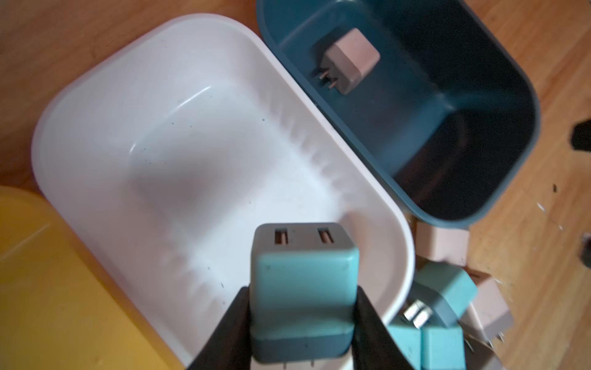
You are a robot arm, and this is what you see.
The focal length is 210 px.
Of the spot at pixel [134, 96] and the spot at pixel [427, 86], which one is farther from the camera?
the spot at pixel [427, 86]

What's the distance to the spot at pixel [249, 303] from the camera position?
about 0.076 metres

What is the depth value of the spot at pixel [246, 256]?
about 0.190 metres

Can you tell if the spot at pixel [109, 350] is more than 0.082 metres away from the camera?
yes

How far off is the spot at pixel [377, 303] from whoever took this picture?
about 0.152 metres

If I'm looking through this camera, how far away is the spot at pixel [64, 122]?
about 0.132 metres

So how far is the spot at pixel [134, 96] from the spot at pixel [64, 122]?
about 0.044 metres

